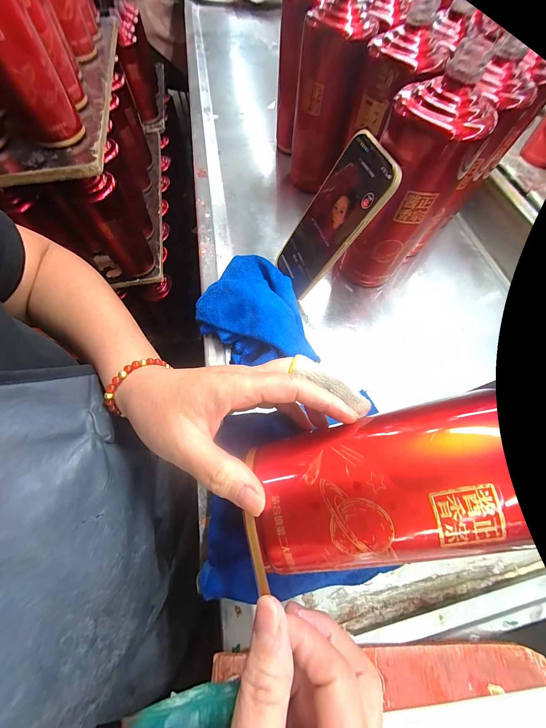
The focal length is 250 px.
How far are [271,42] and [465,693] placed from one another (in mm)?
1263

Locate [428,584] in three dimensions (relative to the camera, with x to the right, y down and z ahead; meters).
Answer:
(0.128, 0.181, 0.204)

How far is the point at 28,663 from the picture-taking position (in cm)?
12.4

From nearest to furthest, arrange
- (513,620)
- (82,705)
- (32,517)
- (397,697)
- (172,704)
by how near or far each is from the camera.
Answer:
(172,704)
(32,517)
(82,705)
(397,697)
(513,620)

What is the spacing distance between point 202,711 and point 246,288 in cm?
28.6

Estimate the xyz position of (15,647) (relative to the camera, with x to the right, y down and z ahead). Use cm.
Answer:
(-12.6, 13.8, 12.1)

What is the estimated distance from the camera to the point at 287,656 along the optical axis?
0.112m

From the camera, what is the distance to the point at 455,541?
0.390 feet

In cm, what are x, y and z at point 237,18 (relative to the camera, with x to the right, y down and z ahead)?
(-10.2, -100.3, 72.1)

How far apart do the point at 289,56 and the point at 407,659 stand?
3.182 ft

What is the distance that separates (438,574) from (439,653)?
4.7 centimetres

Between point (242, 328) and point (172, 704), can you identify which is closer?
point (172, 704)

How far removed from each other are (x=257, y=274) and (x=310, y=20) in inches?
10.87

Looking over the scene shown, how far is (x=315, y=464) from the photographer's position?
0.140 m

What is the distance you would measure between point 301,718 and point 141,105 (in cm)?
113.2

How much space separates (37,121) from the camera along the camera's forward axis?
32.3 centimetres

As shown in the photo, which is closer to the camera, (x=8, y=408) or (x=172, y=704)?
(x=172, y=704)

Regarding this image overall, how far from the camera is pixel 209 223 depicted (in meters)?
0.367

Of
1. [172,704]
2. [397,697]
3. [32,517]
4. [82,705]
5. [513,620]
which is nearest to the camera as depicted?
[172,704]

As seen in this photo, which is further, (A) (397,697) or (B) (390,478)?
(A) (397,697)

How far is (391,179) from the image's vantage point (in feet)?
0.654

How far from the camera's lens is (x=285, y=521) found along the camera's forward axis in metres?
0.132

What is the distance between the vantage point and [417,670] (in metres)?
0.175
